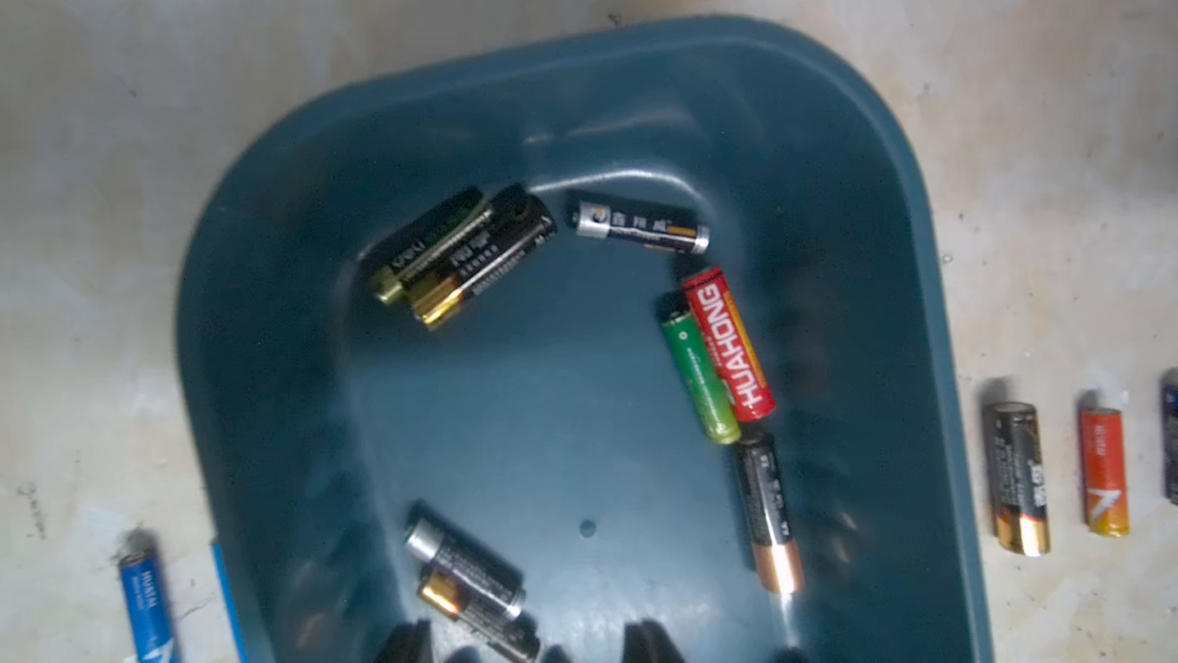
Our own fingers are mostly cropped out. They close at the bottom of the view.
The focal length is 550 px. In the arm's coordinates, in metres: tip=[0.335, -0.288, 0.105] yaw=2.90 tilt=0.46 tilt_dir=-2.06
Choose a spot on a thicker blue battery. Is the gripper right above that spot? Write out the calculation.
Thicker blue battery: pixel (138, 562)
Where the gripper would land: (514, 494)
Offset right in the picture: about -0.114 m
Offset up in the picture: about -0.015 m
Picture right, in the arm's axes = (cos(yaw), sin(yaw)) = (cos(2.90), sin(2.90)) = (-0.971, 0.239)
Picture up, in the arm's axes = (-sin(yaw), cos(yaw)) = (-0.239, -0.971)
Move = offset right * picture right + offset up * picture up = -0.114 * (-0.971, 0.239) + (-0.015) * (-0.239, -0.971) = (0.114, -0.013) m
New position = tip + move = (0.335, -0.288) + (0.114, -0.013) = (0.449, -0.301) m
Length of the move = sqrt(0.114^2 + (-0.013)^2) = 0.115 m
Lined up (within 0.02 m)? 0.115 >= 0.02, so no
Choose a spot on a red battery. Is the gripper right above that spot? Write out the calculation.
Red battery: pixel (705, 288)
Where the gripper would land: (514, 494)
Offset right in the picture: about 0.060 m
Offset up in the picture: about 0.062 m
Picture right, in the arm's axes = (cos(yaw), sin(yaw)) = (cos(2.90), sin(2.90)) = (-0.971, 0.239)
Picture up, in the arm's axes = (-sin(yaw), cos(yaw)) = (-0.239, -0.971)
Move = offset right * picture right + offset up * picture up = 0.060 * (-0.971, 0.239) + 0.062 * (-0.239, -0.971) = (-0.073, -0.046) m
New position = tip + move = (0.335, -0.288) + (-0.073, -0.046) = (0.262, -0.334) m
Length of the move = sqrt((-0.073)^2 + (-0.046)^2) = 0.086 m
Lined up (within 0.02 m)? 0.086 >= 0.02, so no
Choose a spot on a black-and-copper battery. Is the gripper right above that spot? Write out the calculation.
Black-and-copper battery: pixel (1017, 480)
Where the gripper would land: (514, 494)
Offset right in the picture: about 0.175 m
Offset up in the picture: about 0.000 m
Picture right, in the arm's axes = (cos(yaw), sin(yaw)) = (cos(2.90), sin(2.90)) = (-0.971, 0.239)
Picture up, in the arm's axes = (-sin(yaw), cos(yaw)) = (-0.239, -0.971)
Move = offset right * picture right + offset up * picture up = 0.175 * (-0.971, 0.239) + 0.000 * (-0.239, -0.971) = (-0.170, 0.042) m
New position = tip + move = (0.335, -0.288) + (-0.170, 0.042) = (0.165, -0.246) m
Length of the move = sqrt((-0.170)^2 + 0.042^2) = 0.175 m
Lined up (within 0.02 m)? 0.175 >= 0.02, so no
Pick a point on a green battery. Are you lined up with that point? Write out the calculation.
Green battery: pixel (684, 337)
Where the gripper would land: (514, 494)
Offset right in the picture: about 0.054 m
Offset up in the picture: about 0.048 m
Picture right, in the arm's axes = (cos(yaw), sin(yaw)) = (cos(2.90), sin(2.90)) = (-0.971, 0.239)
Picture up, in the arm's axes = (-sin(yaw), cos(yaw)) = (-0.239, -0.971)
Move = offset right * picture right + offset up * picture up = 0.054 * (-0.971, 0.239) + 0.048 * (-0.239, -0.971) = (-0.064, -0.034) m
New position = tip + move = (0.335, -0.288) + (-0.064, -0.034) = (0.271, -0.322) m
Length of the move = sqrt((-0.064)^2 + (-0.034)^2) = 0.072 m
Lined up (within 0.02 m)? 0.072 >= 0.02, so no
